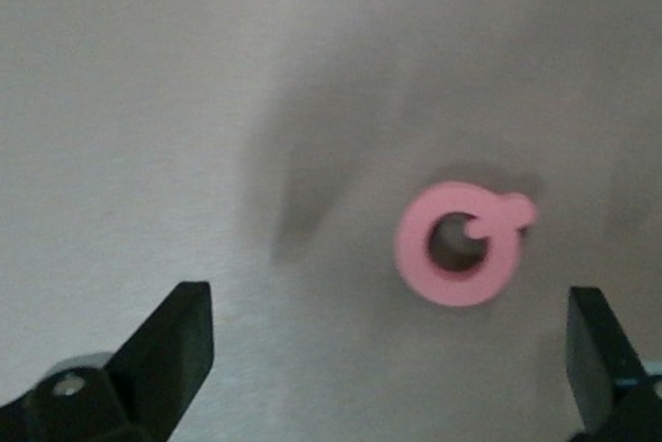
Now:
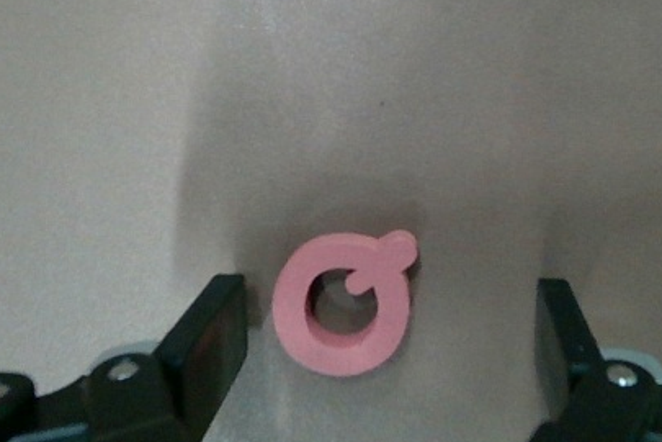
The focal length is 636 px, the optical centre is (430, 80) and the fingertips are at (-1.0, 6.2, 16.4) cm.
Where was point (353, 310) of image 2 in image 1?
[464, 252]
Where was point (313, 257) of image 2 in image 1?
[438, 200]
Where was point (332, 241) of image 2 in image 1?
[457, 189]
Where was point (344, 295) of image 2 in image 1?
[462, 236]
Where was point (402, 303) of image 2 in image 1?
[513, 255]
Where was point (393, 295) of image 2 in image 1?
[506, 247]
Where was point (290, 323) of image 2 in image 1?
[411, 253]
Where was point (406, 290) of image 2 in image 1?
[518, 245]
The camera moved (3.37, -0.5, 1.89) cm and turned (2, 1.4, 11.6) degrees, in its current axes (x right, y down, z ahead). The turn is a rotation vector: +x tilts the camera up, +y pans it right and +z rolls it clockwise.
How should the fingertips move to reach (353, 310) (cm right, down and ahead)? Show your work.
Same point in image 1: (464, 252)
Lens distortion: small
With the camera's turn undone = (464, 252) rotated by (-2, -1.4, -11.6) degrees = (485, 267)
Disparity in x = 485 − 353 = 132 px
Pixels from centre = 485 − 430 = 55 px
Depth = (focal length × move right − pixels from centre × move ahead) / disparity = (636 × 3.37 − 55 × 1.89) / 132 = (2143.32 − 103.95) / 132 = 2039.37 / 132 = 15.4 cm
Right of the camera = (x − centre x) × depth / focal length = (353 − 430) × 15.4 / 636 = -1.9 cm
Down from the camera = (y − centre y) × depth / focal length = (310 − 80) × 15.4 / 636 = 5.6 cm
Offset = (right, down, depth) − fingertips = (-1.9, 5.6, 15.4) − (-1.0, 6.2, 16.4) = (-0.9, -0.6, -1.0) cm
Between the fingers? yes
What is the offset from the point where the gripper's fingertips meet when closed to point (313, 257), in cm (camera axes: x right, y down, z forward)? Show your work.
Same point in image 1: (438, 200)
Lens distortion: small
With the camera's turn undone = (438, 200) rotated by (-2, -1.4, -11.6) degrees = (449, 220)
Disparity in x = 449 − 313 = 136 px
Pixels from centre = 449 − 430 = 19 px
Depth = (focal length × move right − pixels from centre × move ahead) / disparity = (636 × 3.37 − 19 × 1.89) / 136 = (2143.32 − 35.91) / 136 = 2107.41 / 136 = 15.5 cm
Right of the camera = (x − centre x) × depth / focal length = (313 − 430) × 15.5 / 636 = -2.9 cm
Down from the camera = (y − centre y) × depth / focal length = (257 − 80) × 15.5 / 636 = 4.3 cm
Offset = (right, down, depth) − fingertips = (-2.9, 4.3, 15.5) − (-1.0, 6.2, 16.4) = (-1.9, -1.9, -0.9) cm
Between the fingers? no
